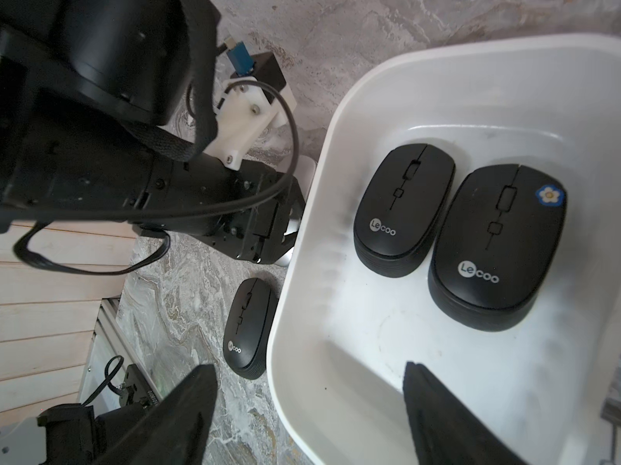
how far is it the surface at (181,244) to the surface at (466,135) 40 cm
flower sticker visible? Yep
